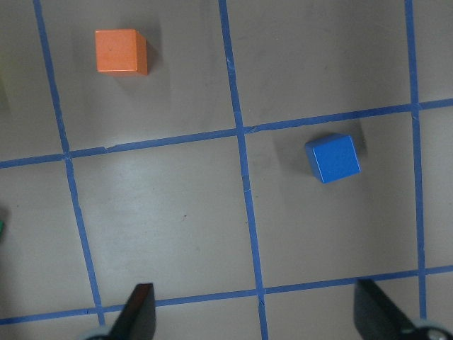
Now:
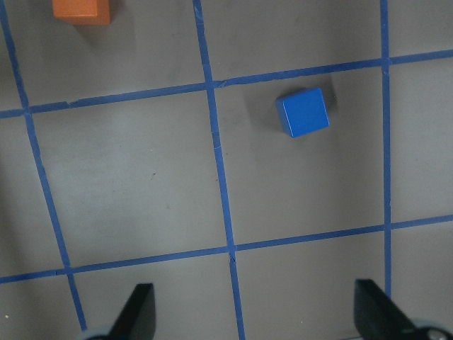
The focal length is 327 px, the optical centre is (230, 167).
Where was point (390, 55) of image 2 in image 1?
[419, 101]
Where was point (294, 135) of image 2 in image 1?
[325, 181]
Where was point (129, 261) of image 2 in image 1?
[158, 302]
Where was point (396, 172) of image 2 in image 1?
[429, 216]
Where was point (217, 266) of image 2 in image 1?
[246, 309]
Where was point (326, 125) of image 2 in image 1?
[357, 171]
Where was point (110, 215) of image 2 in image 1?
[142, 256]
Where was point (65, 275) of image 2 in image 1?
[96, 314]
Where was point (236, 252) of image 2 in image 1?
[265, 295]
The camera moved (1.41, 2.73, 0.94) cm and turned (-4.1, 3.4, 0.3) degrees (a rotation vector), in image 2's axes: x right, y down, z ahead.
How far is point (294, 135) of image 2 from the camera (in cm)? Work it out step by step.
Same point in image 1: (325, 181)
Lens distortion: small
With the camera's turn undone = (325, 181) rotated by (4.1, -3.4, -0.3) degrees = (304, 157)
Disparity in y = 157 - 135 = 22 px
Pixels from centre = 157 - 167 = -10 px
Depth = (focal length * move down - pixels from centre * move ahead) / disparity = (327 * 2.73 - (-10) * 0.94) / 22 = (892.71 - (-9.4)) / 22 = 902.11 / 22 = 41.0 cm
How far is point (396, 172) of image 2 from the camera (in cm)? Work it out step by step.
Same point in image 1: (429, 216)
Lens distortion: small
With the camera's turn undone = (429, 216) rotated by (4.1, -3.4, -0.3) degrees = (402, 190)
Disparity in y = 190 - 172 = 18 px
Pixels from centre = 190 - 167 = 23 px
Depth = (focal length * move down - pixels from centre * move ahead) / disparity = (327 * 2.73 - 23 * 0.94) / 18 = (892.71 - 21.62) / 18 = 871.09 / 18 = 48.4 cm
